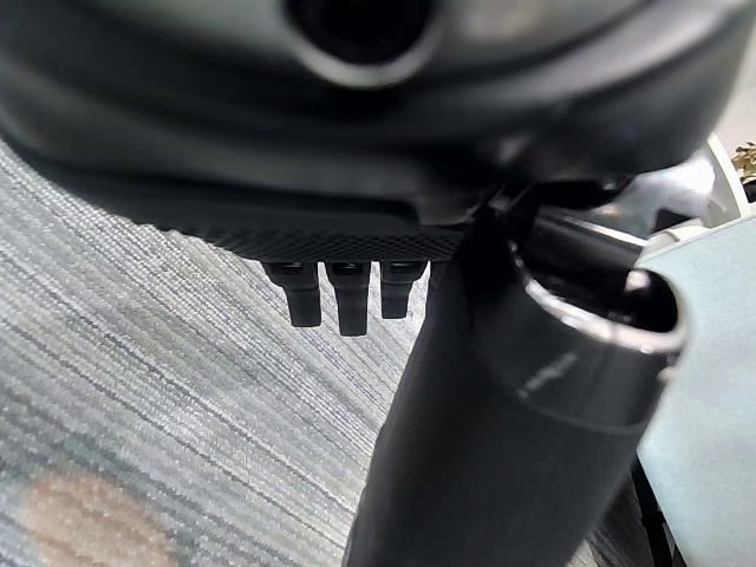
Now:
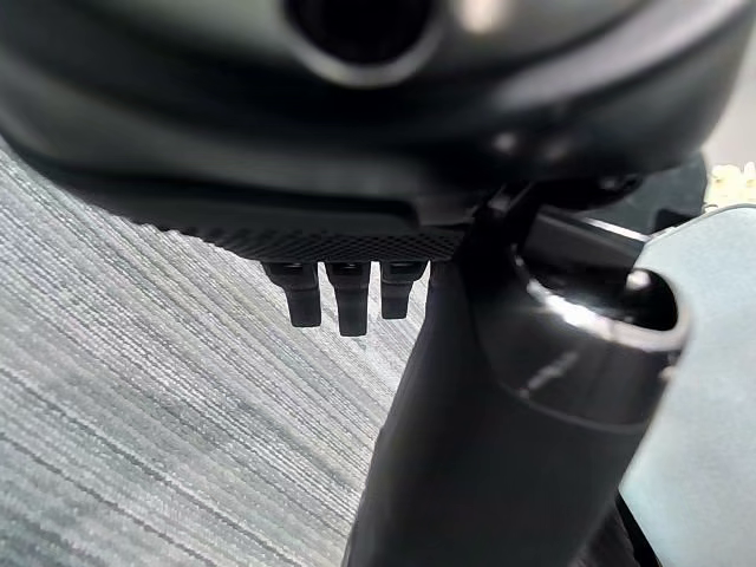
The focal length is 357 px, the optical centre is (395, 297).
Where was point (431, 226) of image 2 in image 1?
on the gripper
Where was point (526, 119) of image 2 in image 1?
on the gripper
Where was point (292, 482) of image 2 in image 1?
[352, 444]
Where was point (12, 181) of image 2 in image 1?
hidden
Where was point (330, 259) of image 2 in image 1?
on the gripper
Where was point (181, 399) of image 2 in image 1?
[262, 367]
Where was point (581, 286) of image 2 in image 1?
on the gripper
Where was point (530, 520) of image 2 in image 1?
on the gripper
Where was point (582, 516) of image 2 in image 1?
on the gripper
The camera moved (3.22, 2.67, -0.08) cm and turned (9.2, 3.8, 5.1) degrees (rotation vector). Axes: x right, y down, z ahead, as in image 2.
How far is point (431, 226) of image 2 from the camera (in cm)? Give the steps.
Match in image 1: it moves with the camera, so can't triangulate
Depth by eye ≈ 6.5 cm
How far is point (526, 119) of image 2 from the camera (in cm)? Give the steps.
Match in image 1: it moves with the camera, so can't triangulate
Depth by eye ≈ 4.9 cm
